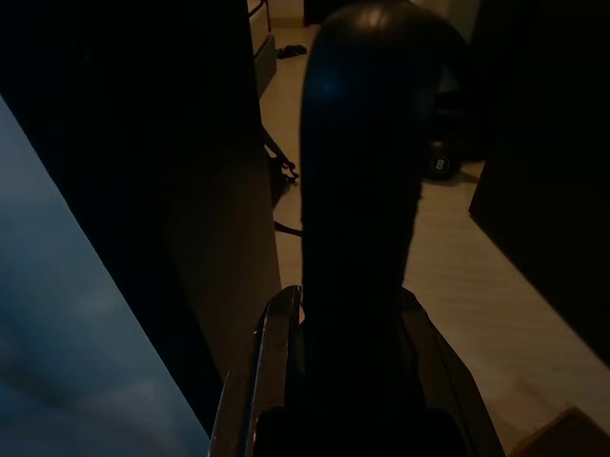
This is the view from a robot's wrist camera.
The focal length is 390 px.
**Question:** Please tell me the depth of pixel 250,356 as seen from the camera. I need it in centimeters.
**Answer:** 7.5 cm

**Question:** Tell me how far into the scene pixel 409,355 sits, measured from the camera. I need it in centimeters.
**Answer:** 7.2 cm

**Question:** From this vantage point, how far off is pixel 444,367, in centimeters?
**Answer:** 7.2 cm

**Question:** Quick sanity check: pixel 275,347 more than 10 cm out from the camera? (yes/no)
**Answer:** No

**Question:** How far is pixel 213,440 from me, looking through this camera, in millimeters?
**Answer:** 63 mm

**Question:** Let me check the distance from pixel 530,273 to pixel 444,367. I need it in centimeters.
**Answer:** 98.1 cm

